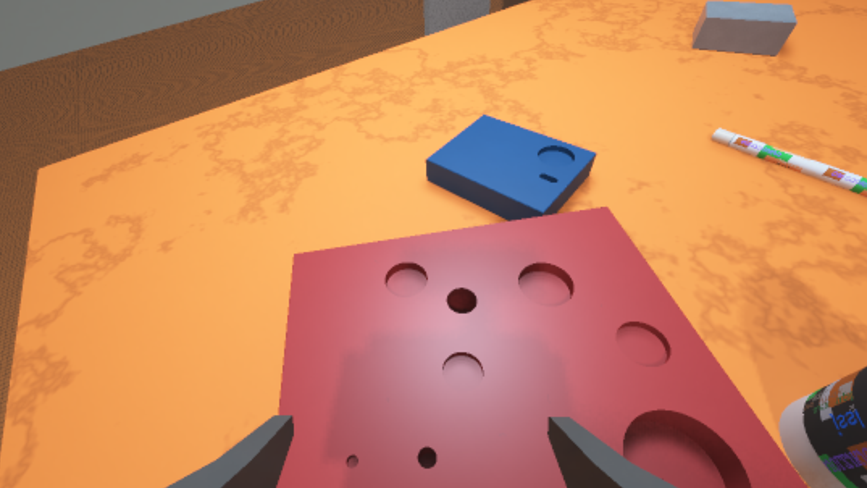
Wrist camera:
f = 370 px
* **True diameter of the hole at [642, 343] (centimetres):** 2.3
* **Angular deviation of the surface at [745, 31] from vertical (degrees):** 0
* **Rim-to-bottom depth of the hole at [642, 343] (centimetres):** 0.5
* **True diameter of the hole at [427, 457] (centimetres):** 0.8
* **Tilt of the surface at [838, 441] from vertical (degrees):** 0
